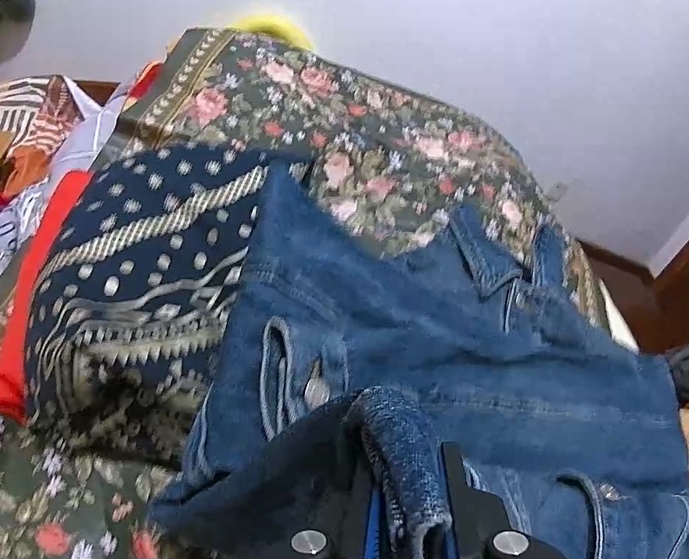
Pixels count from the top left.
> Along the viewing direction, how far away is the spot at pixel (679, 205)?
It's 174.0 cm away.
> Point to a denim jacket.
(448, 357)
